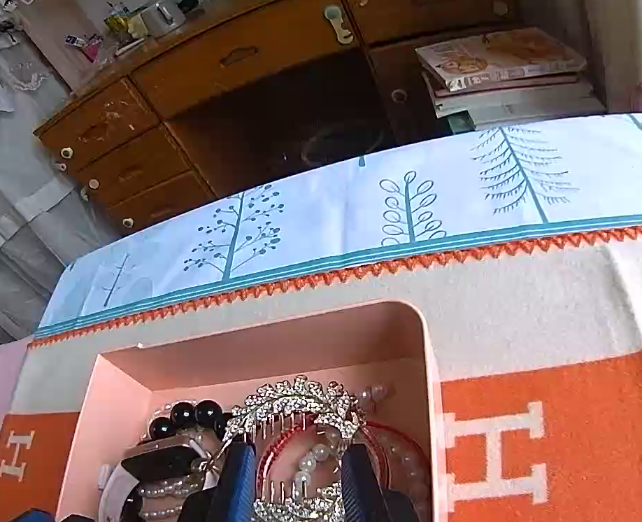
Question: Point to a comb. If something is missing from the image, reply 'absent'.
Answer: 298,412

